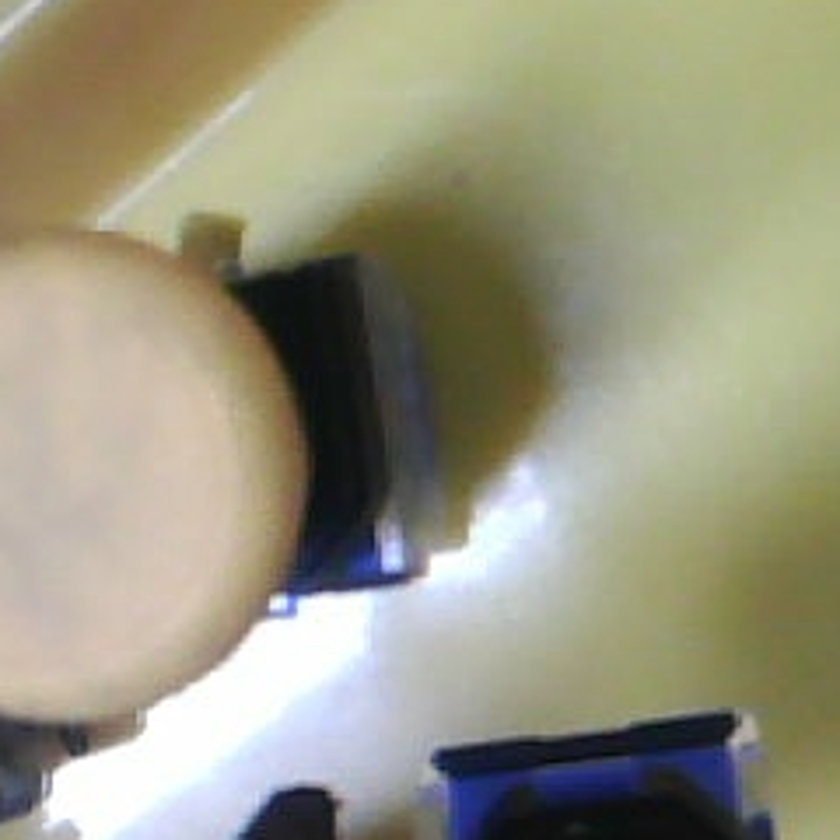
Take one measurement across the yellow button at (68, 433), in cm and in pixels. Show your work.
Real size ~ 3.9 cm
Edges: (68, 232), (68, 719)
Apparent size = 719 - 232 = 487 px
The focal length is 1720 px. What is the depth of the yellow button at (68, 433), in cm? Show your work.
Depth = focal length * real size / apparent size = 1720 * 3.9 / 487 = 13.8 cm
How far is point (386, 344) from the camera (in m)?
0.196
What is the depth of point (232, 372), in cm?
13.9
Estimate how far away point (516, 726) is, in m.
0.214
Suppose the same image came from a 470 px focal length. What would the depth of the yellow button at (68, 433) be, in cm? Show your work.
Depth = focal length * real size / apparent size = 470 * 3.9 / 487 = 3.8 cm
